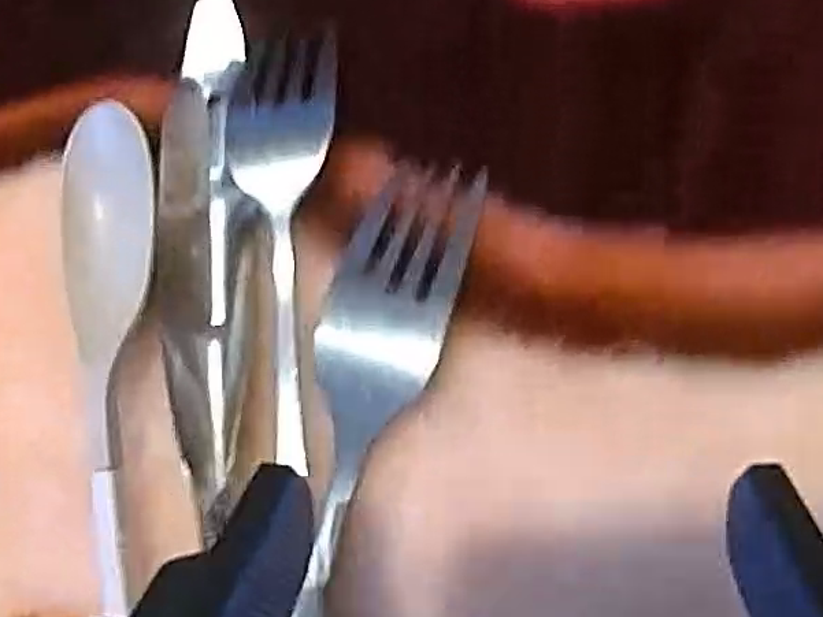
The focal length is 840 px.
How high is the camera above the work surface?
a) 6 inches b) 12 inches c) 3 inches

a

